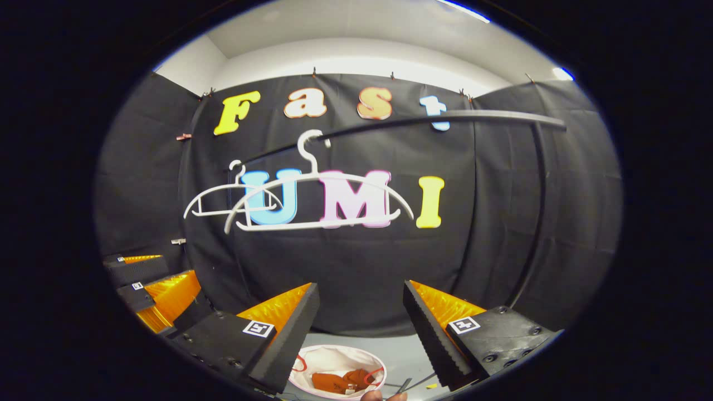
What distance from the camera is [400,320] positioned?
3.032 ft

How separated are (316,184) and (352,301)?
0.735 meters

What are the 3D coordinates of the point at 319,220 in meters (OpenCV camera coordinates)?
(-0.180, 0.084, 0.813)

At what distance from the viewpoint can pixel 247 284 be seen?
0.757m

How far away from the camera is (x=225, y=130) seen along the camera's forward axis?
0.699 m

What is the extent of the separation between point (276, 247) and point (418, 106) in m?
1.209

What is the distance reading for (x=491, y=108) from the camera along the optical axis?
0.846 metres

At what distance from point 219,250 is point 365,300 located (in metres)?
0.870

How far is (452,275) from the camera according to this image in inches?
37.74

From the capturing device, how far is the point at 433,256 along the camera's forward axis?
923 mm

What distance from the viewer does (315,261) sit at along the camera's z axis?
0.818 m

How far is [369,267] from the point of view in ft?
2.827

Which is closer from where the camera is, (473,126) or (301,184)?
(301,184)

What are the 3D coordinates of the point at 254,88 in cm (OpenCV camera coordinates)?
(-62.5, -79.8, 71.4)

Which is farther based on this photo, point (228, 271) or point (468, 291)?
point (468, 291)

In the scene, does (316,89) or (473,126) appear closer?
(316,89)

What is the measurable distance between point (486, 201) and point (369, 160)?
2.583ft

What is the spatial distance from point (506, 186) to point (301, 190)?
3.763 feet

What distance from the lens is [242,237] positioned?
751 mm

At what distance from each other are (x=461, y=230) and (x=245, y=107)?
152.1 centimetres

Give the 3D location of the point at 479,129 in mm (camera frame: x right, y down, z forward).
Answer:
(884, -624, 966)
